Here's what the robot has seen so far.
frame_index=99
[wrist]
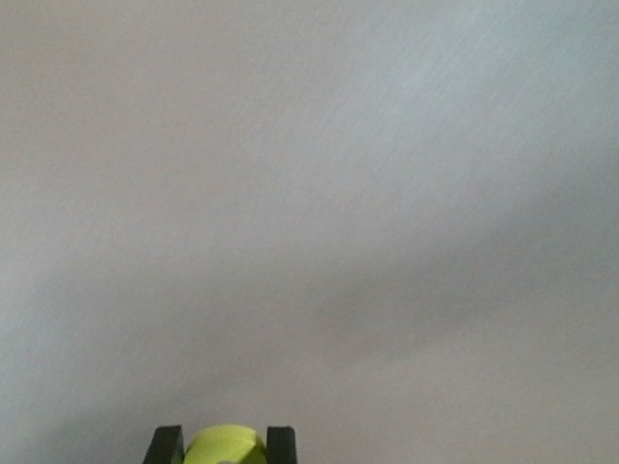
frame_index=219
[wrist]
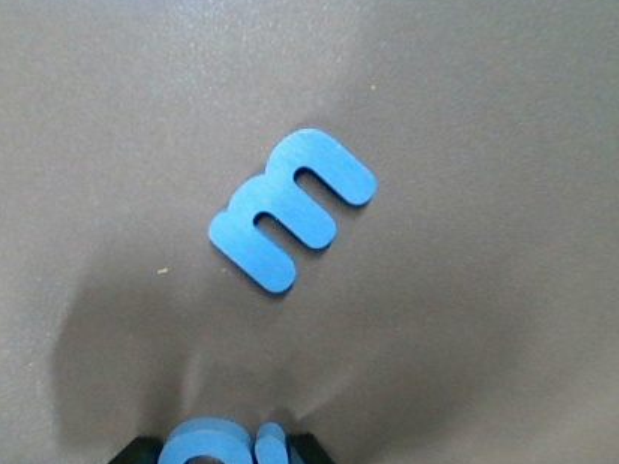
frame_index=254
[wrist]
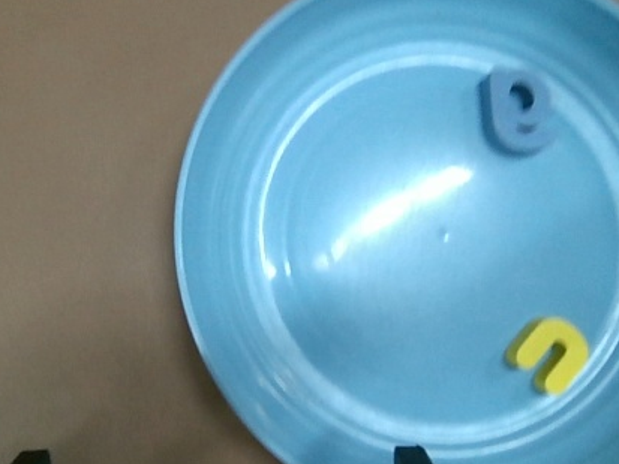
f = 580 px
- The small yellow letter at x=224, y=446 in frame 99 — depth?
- It's roughly 6.0 inches from the lens.
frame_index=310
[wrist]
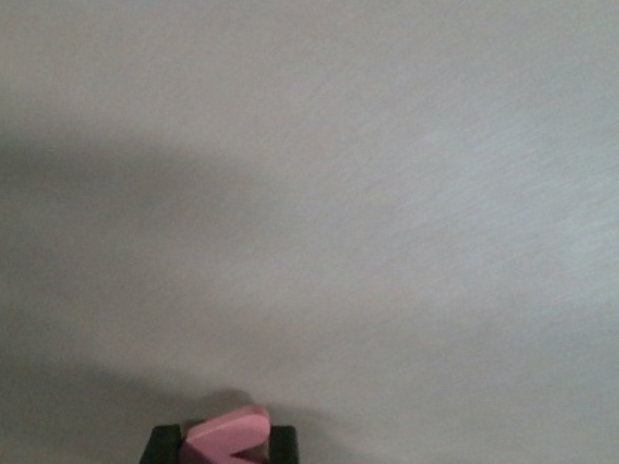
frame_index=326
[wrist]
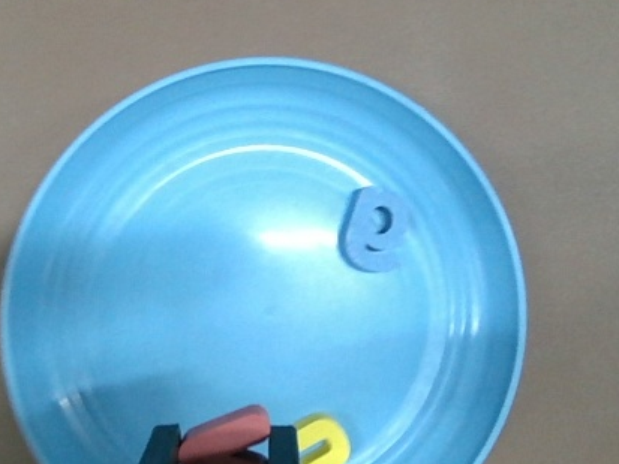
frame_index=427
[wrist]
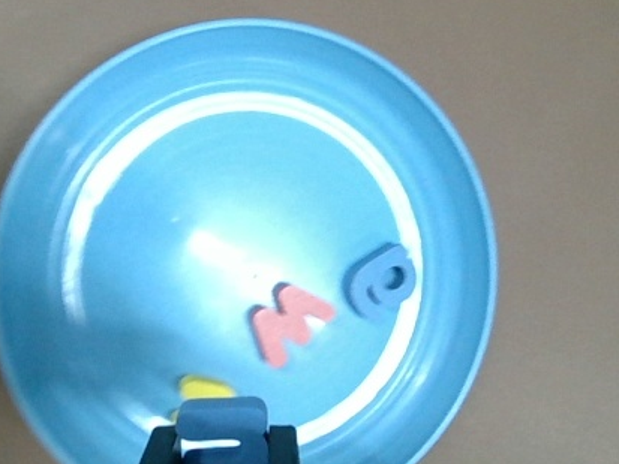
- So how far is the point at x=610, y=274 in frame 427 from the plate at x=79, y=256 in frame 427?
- That's roughly 10.0 inches.
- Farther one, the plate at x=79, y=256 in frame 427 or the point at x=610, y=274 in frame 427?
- The more distant is the point at x=610, y=274 in frame 427.
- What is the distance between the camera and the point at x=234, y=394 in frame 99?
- I'd estimate 9.5 inches.
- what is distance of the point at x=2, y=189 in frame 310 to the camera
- It's roughly 6.3 inches from the lens.
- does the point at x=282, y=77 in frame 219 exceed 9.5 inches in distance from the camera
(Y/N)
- N.
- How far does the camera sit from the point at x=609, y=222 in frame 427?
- It's about 11.8 inches away.
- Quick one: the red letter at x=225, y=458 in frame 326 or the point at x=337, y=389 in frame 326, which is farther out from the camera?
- The point at x=337, y=389 in frame 326 is more distant.
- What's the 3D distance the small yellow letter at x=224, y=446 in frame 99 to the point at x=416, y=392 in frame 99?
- Straight line: 4.5 inches.
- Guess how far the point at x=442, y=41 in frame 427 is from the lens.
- Around 10.6 inches.
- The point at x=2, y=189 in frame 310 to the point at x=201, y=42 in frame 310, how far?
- That's roughly 2.8 inches.
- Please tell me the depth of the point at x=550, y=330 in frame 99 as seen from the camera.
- Close to 9.6 inches.
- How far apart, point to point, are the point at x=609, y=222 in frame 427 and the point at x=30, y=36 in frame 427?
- That's roughly 11.0 inches.
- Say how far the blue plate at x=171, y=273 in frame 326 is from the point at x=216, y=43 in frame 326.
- About 3.8 inches.
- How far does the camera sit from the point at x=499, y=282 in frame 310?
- Approximately 6.7 inches.
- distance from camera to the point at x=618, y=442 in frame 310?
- Somewhere near 7.0 inches.
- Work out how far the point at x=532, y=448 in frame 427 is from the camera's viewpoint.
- Approximately 11.3 inches.
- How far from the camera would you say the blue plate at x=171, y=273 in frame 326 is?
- Close to 9.0 inches.
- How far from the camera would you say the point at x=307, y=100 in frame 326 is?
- I'd estimate 9.1 inches.
